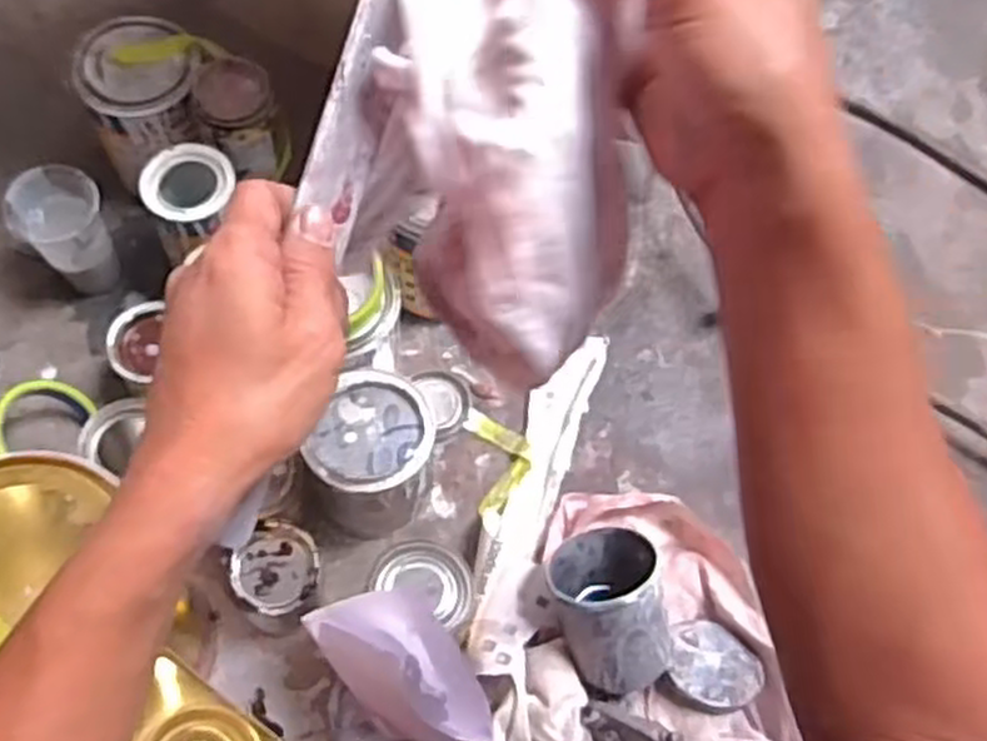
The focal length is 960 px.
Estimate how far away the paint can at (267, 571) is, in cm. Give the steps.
Edge pixels: (273, 521), (273, 635)
True size: about 8.9 cm
Size in pixels = 635 - 521 = 114 px
Depth = focal length * true size / size in pixels = 960 * 8.9 / 114 = 74.9 cm
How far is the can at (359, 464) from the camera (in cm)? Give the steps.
Edge pixels: (368, 368), (368, 539)
True size: about 13.7 cm
Size in pixels = 539 - 368 = 171 px
Depth = focal length * true size / size in pixels = 960 * 13.7 / 171 = 76.9 cm
